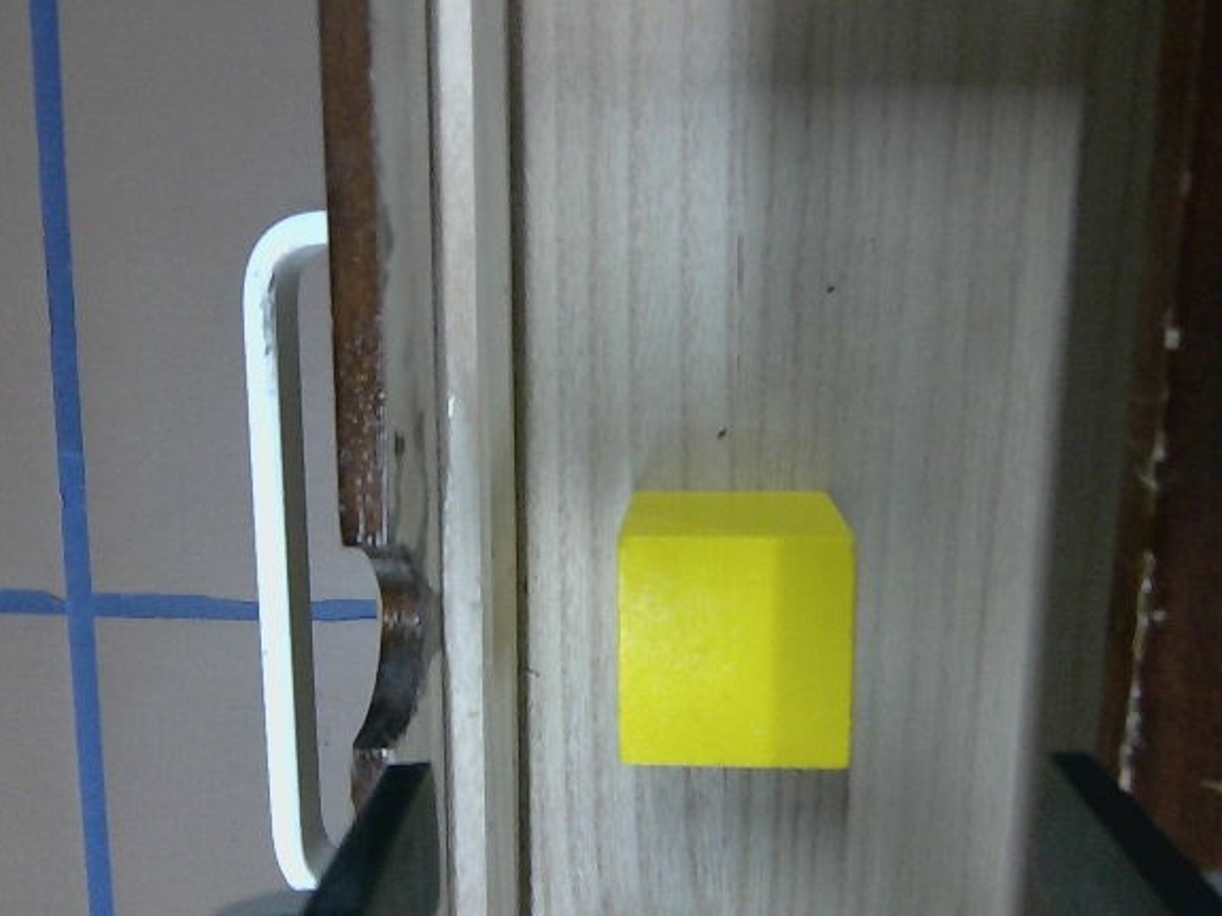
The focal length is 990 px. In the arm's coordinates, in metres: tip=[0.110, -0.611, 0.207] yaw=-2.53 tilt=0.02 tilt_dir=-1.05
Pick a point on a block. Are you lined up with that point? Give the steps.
Block: pixel (736, 581)
Spot straight below the gripper: (715, 687)
Gap right in the image ≈ 0.005 m
Gap up in the image ≈ 0.022 m
Image right, in the arm's axes = (cos(yaw), sin(yaw)) = (cos(-2.53), sin(-2.53)) = (-0.819, -0.574)
Image up, in the arm's axes = (-sin(yaw), cos(yaw)) = (0.574, -0.819)
Move = gap right × image right + gap up × image up = 0.005 × (-0.819, -0.574) + 0.022 × (0.574, -0.819) = (0.009, -0.021) m
Target = tip + move = (0.110, -0.611) + (0.009, -0.021) = (0.119, -0.632) m
Length of the move = √(0.009² + (-0.021)²) = 0.023 m
Lined up (within 0.02 m)? 0.023 ≥ 0.02, so no
